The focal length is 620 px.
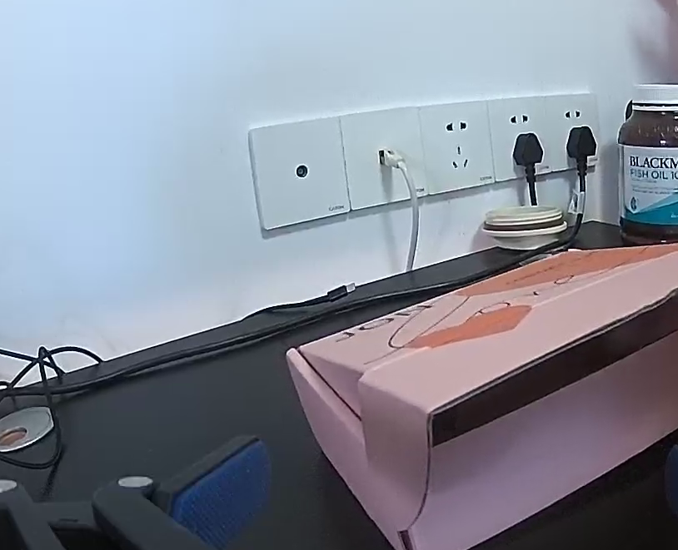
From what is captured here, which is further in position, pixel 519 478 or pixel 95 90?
pixel 95 90

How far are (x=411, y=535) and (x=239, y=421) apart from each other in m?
0.18

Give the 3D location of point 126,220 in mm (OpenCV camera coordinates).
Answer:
(-180, -45, 500)

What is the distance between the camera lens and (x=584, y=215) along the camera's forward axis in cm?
70.3

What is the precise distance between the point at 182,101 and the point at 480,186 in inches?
12.52

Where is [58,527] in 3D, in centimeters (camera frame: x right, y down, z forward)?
(-4.7, 3.9, 8.7)

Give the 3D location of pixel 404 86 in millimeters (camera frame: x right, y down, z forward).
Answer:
(59, -185, 588)

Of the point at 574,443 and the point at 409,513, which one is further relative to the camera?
the point at 574,443

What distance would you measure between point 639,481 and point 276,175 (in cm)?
40.1

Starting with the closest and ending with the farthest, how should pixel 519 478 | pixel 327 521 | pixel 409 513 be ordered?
pixel 409 513 → pixel 519 478 → pixel 327 521

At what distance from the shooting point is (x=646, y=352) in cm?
23.4

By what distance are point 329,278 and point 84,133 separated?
262mm

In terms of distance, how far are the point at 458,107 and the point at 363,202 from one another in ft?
0.47

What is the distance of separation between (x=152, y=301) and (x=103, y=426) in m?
0.16

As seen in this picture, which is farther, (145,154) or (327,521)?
(145,154)

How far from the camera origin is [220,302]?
0.55 metres

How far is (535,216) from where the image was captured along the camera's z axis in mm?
602

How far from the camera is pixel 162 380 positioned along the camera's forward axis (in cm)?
44.0

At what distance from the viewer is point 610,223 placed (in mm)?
672

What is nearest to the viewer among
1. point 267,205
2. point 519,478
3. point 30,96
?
point 519,478

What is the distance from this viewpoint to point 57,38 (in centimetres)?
44.6

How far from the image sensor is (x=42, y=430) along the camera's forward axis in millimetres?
377

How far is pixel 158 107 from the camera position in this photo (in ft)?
1.62
